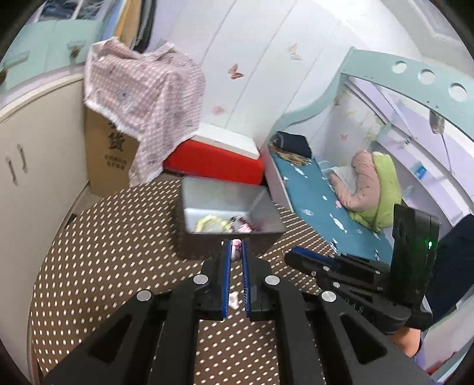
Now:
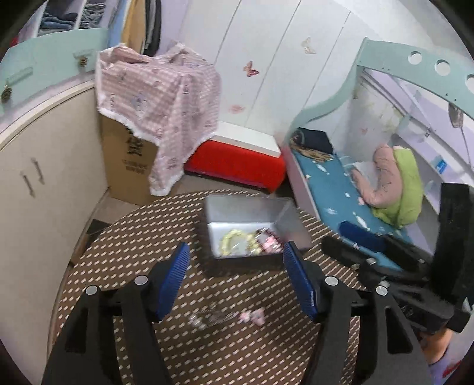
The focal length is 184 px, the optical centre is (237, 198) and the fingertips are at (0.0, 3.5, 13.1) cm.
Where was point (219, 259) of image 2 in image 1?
[191, 235]
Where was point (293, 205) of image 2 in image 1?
[268, 197]
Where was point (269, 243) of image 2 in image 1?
[243, 230]
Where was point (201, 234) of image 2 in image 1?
[177, 217]
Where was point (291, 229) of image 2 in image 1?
[265, 217]
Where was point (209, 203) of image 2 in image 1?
[185, 188]
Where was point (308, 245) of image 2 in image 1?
[282, 230]
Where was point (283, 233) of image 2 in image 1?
[257, 221]
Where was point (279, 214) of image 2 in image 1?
[254, 203]
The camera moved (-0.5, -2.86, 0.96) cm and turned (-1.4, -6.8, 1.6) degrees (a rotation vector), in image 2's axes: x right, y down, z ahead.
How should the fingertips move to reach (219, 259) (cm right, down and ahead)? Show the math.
Same point in image 1: (191, 235)
Lens distortion: small
Without the rotation = (191, 235) rotated by (1.4, 6.8, -1.6) degrees = (215, 231)
Shift in y = 231 - 259 = -28 px
Pixels from centre = 231 - 198 = 33 px
Depth = (focal length · move down - pixels from centre · move ahead) / shift = (184 · (-2.86) - 33 · 0.96) / (-28) = (-526.24 - 31.68) / (-28) = -557.92 / (-28) = 19.9 cm
Right of the camera ≈ -2.1 cm
Down from the camera ≈ 6.9 cm
Offset = (right, down, depth) - fingertips = (-2.1, 6.9, 19.9) - (0.0, 3.5, 13.1) = (-2.1, 3.4, 6.8) cm
Would closing now pinch that exact spot? no
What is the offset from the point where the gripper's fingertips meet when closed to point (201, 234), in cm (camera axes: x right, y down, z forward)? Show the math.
Same point in image 1: (177, 217)
Lens distortion: small
Without the rotation = (177, 217) rotated by (1.4, 6.8, -1.6) degrees = (201, 213)
Shift in y = 213 - 234 = -21 px
Pixels from centre = 213 - 198 = 15 px
Depth = (focal length · move down - pixels from centre · move ahead) / shift = (184 · (-2.86) - 15 · 0.96) / (-21) = (-526.24 - 14.4) / (-21) = -540.64 / (-21) = 25.7 cm
Right of the camera = (x - centre x) · depth / focal length = (201 - 237) · 25.7 / 184 = -5.0 cm
Down from the camera = (y - centre y) · depth / focal length = (234 - 198) · 25.7 / 184 = 5.0 cm
Offset = (right, down, depth) - fingertips = (-5.0, 5.0, 25.7) - (0.0, 3.5, 13.1) = (-5.0, 1.5, 12.6) cm
Would closing now pinch that exact spot? no
